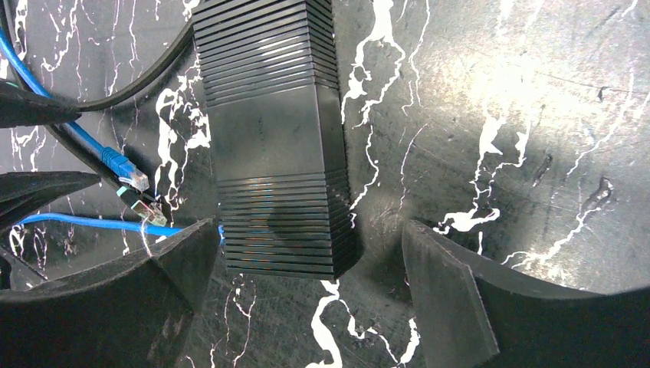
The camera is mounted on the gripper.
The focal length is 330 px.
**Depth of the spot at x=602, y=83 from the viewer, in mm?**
122 mm.

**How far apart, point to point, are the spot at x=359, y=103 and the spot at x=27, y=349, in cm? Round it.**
14 cm.

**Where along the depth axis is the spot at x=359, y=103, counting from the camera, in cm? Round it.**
16 cm.

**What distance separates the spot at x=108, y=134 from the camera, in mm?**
252 mm.

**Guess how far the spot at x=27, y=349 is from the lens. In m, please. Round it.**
0.06 m.

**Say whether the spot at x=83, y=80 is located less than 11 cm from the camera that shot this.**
No.

